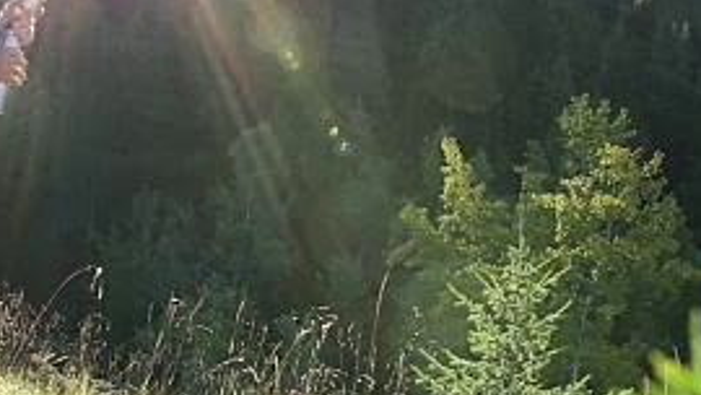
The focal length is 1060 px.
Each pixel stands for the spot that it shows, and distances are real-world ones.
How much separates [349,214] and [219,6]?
23.6 metres

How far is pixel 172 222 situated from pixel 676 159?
74.1 feet

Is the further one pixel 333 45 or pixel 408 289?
pixel 333 45

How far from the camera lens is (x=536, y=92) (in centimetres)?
4708

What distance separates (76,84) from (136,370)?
1698 inches

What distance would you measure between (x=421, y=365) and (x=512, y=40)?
31166 mm

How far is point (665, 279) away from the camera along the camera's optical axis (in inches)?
896

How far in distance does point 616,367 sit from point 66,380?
58.7 ft

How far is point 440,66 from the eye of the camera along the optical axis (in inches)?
1931

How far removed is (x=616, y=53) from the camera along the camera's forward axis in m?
50.4

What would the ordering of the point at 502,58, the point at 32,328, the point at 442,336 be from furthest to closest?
the point at 502,58, the point at 442,336, the point at 32,328

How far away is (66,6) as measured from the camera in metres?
51.4

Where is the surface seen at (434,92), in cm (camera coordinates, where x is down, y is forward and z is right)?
(-490, 4901, 390)

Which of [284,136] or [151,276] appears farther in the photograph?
[284,136]

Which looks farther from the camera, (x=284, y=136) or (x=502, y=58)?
(x=502, y=58)

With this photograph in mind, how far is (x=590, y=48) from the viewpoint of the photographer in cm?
5302

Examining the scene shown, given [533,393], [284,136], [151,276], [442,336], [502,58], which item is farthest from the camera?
[502,58]

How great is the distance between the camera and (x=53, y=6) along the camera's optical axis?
2039 inches

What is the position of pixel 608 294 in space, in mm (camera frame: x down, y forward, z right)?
(1985, 22233, 5322)

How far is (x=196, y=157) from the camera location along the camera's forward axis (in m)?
47.3

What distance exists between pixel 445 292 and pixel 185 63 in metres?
29.5

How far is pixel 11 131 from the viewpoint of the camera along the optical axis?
43392 mm

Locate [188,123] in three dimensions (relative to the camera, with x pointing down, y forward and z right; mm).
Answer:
(-3431, 48553, -7494)
